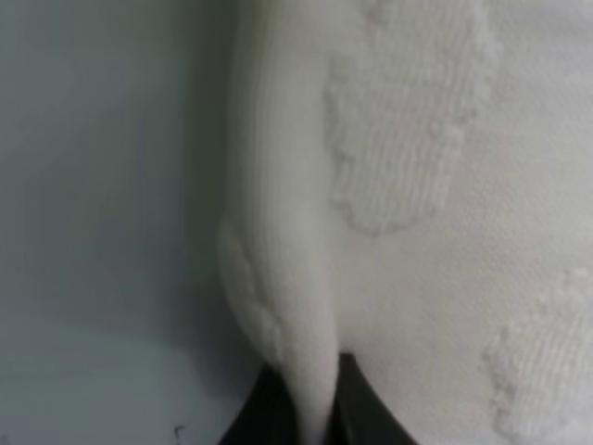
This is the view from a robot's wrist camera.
From this vantage point, how far off is the spot at pixel (516, 287)? (Unit: mm) about 107 mm
What's the 3D distance the spot at pixel (337, 290) to the spot at pixel (22, 41)? (Unit: mm) about 69 mm
Tell me how far into the scene the spot at pixel (337, 290) sits, measured from the camera. (Unit: mm) about 103 mm
What is the depth value of the spot at pixel (588, 236)? (Unit: mm) about 108 mm
Less than 50 mm between the lens and the spot at pixel (84, 32)? nope
Next, the distance between the spot at pixel (84, 32) and the spot at pixel (588, 236). (Unit: mm) about 98 mm
